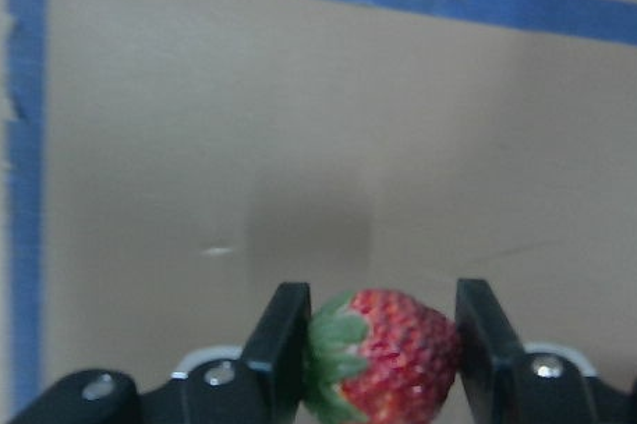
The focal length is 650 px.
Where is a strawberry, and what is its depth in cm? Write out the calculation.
Position in the image: (382, 354)
Opposite edges: (307, 348), (451, 383)
Size in the image = √((451 - 307)² + (383 - 348)²) = 148 px
True size ≈ 3.1 cm
Depth = focal length × true size / size in the image = 650 × 3.1 / 148 = 13.6 cm
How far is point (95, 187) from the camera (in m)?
0.154
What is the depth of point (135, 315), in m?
0.165
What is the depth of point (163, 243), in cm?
15.9
